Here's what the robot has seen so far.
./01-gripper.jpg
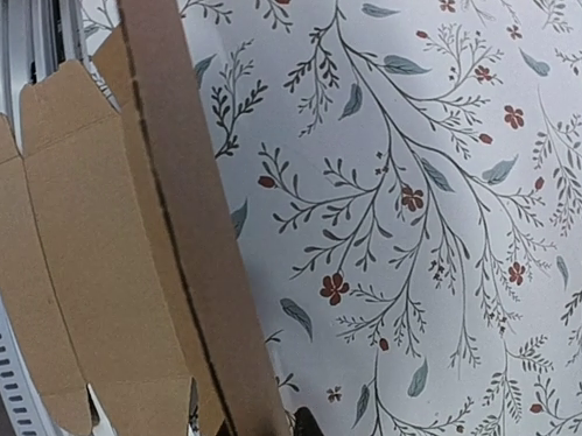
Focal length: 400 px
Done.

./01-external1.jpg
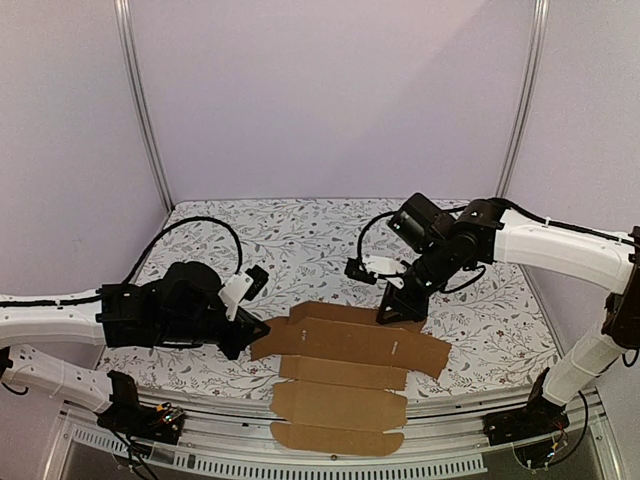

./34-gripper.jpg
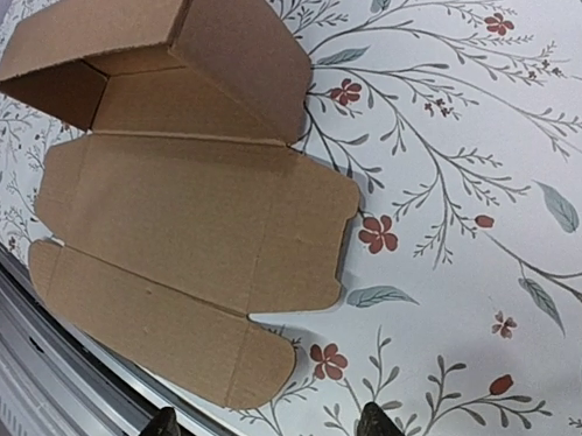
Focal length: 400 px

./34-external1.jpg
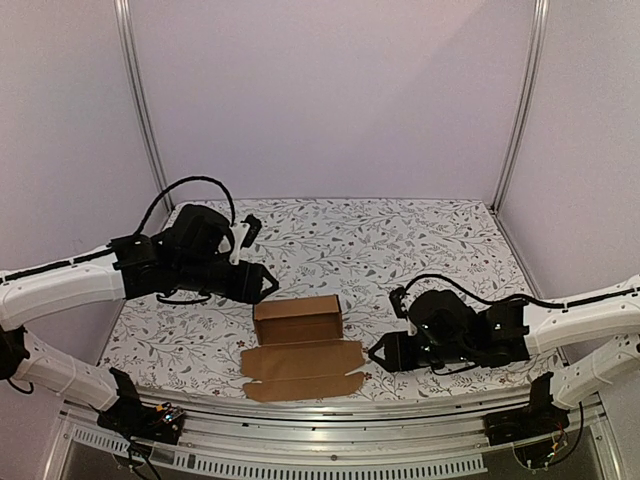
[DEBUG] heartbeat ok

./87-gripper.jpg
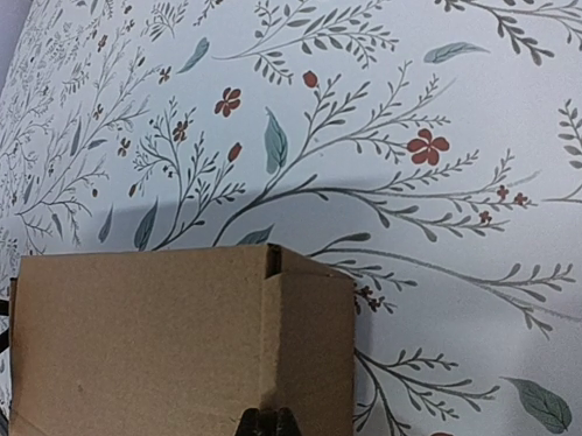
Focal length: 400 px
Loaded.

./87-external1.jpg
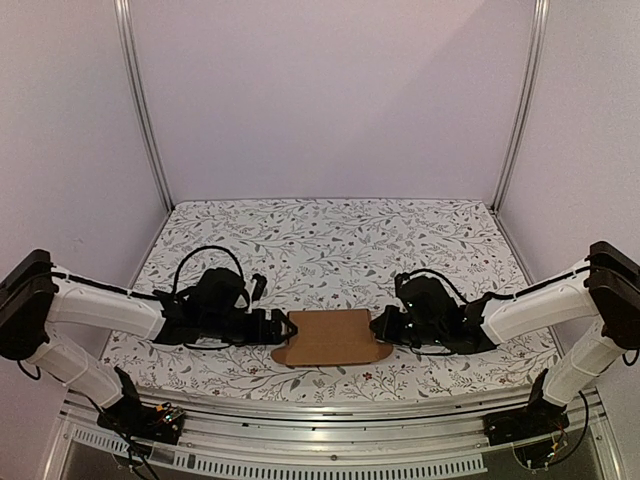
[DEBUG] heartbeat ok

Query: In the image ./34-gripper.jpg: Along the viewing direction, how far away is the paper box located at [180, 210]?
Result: Its depth is about 0.224 m.
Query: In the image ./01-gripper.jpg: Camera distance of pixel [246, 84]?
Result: Maybe 0.252 m.
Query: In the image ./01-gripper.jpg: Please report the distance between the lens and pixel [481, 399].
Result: 0.230 m from the camera.
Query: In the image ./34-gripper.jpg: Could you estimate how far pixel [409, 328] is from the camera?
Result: I'd say 0.164 m.
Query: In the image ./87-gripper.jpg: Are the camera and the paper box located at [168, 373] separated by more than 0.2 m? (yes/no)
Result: No
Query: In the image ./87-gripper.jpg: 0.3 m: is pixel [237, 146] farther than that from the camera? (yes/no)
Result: No
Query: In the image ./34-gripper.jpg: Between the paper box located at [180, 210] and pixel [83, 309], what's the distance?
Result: Roughly 0.107 m.
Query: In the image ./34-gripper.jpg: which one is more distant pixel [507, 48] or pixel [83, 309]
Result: pixel [83, 309]
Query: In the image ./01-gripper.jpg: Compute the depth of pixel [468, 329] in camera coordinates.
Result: That's 0.234 m.
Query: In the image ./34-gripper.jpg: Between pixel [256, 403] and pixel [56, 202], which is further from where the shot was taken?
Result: That would be pixel [56, 202].
